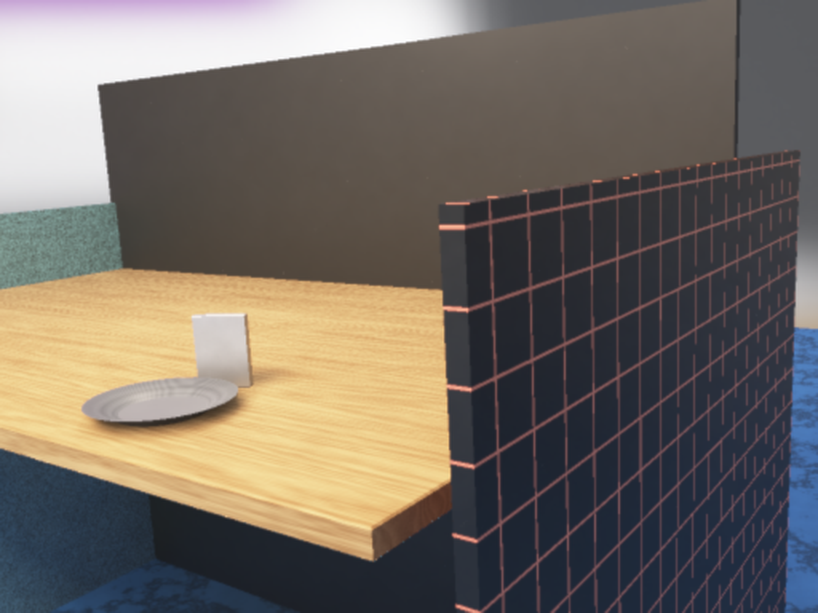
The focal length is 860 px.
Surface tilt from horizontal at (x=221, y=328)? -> 90°
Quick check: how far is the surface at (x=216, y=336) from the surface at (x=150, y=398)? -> 11 cm
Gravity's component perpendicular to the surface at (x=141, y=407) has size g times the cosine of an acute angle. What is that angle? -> 2°
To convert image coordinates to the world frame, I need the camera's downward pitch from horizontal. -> 11°
